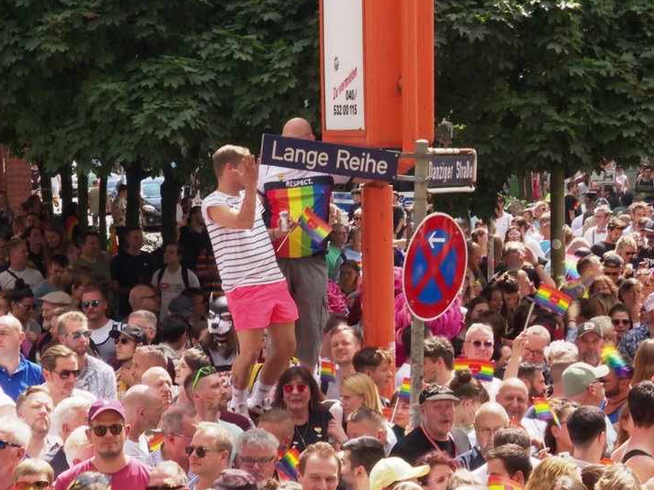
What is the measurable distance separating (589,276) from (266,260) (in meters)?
9.97

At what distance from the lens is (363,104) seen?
18771mm

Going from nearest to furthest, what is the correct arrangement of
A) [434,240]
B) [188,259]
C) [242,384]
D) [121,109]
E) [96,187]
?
[434,240]
[242,384]
[121,109]
[188,259]
[96,187]

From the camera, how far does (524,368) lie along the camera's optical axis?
19606 millimetres

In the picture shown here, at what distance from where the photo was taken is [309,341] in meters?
20.2

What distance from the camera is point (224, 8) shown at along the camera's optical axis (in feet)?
93.3

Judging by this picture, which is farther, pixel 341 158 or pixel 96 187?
pixel 96 187

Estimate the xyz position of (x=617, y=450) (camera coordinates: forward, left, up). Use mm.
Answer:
(15879, -1689, -1198)

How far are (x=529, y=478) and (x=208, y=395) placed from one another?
3862mm

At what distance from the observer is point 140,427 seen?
17114mm

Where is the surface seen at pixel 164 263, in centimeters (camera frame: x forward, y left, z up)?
(3111, 185, -21)

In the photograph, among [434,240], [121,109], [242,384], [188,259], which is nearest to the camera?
[434,240]

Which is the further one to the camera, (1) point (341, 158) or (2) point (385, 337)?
(2) point (385, 337)

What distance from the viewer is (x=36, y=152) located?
2767 cm

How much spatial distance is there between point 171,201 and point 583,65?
815 centimetres

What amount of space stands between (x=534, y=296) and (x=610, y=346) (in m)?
4.83

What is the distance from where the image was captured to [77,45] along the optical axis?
88.0 ft

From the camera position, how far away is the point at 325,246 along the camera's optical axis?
783 inches

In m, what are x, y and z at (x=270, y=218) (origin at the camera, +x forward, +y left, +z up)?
(19.07, 0.40, 0.18)

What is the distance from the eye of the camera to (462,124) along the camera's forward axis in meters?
29.3

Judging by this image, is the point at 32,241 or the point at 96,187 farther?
the point at 96,187

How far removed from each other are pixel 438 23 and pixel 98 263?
22.6ft

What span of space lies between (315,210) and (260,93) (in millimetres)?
7296
